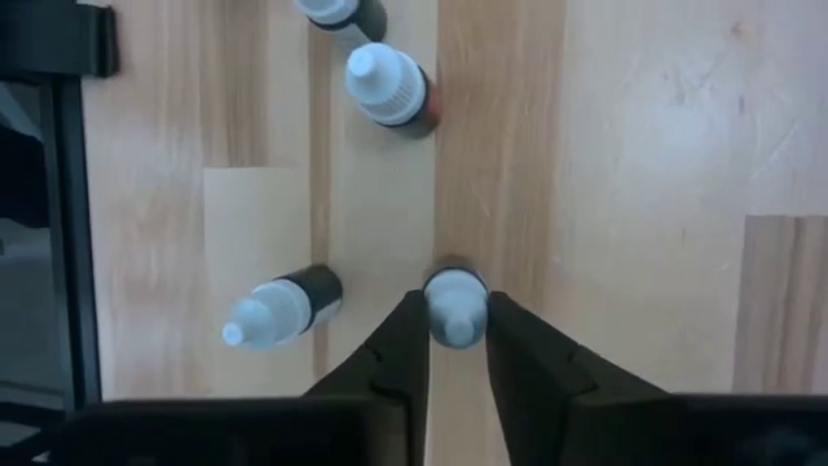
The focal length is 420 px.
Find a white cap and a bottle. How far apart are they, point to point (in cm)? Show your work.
White cap: at (386, 86), depth ≈ 9.5 cm
Bottle: at (291, 303), depth ≈ 11.6 cm
Offset across the image ≈ 6.0 cm
Depth offset = 11.6 - 9.5 = 2.1 cm
Straight-line distance = sqrt(offset across the image^2 + depth offset^2) = sqrt(6.0^2 + 2.1^2) = 6.4 cm
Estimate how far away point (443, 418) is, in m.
0.144
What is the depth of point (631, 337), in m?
0.128
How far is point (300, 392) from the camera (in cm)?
15.5
